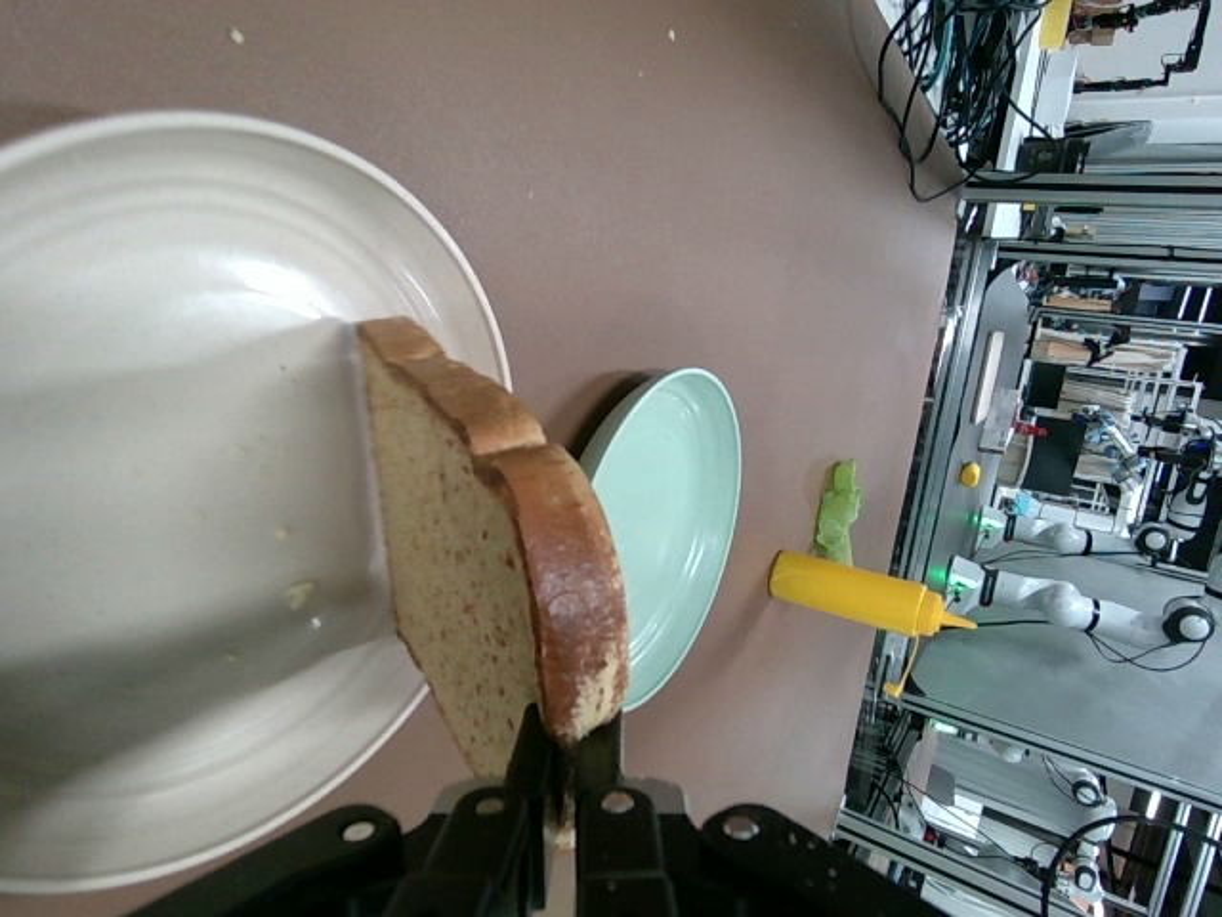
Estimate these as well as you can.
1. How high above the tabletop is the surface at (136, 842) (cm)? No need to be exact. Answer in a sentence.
The surface at (136, 842) is 2 centimeters above the tabletop.
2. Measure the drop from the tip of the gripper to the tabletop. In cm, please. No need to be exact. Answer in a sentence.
The tool tip's height over the tabletop is 13 centimeters.
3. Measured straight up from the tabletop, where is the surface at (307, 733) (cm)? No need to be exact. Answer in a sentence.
Relative to the tabletop, the height of the surface at (307, 733) is 2 centimeters.
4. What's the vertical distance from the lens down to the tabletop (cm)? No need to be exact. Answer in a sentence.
The lens's height over the tabletop is 20 centimeters.
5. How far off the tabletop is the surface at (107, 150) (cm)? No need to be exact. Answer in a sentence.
The surface at (107, 150) is 2 centimeters above the tabletop.
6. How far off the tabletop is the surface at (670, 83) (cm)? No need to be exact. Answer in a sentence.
Measured up from the tabletop, the surface at (670, 83) is at 0 centimeters.
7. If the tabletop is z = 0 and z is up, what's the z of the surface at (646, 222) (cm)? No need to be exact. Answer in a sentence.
Relative to the tabletop, the height of the surface at (646, 222) is 0 centimeters.
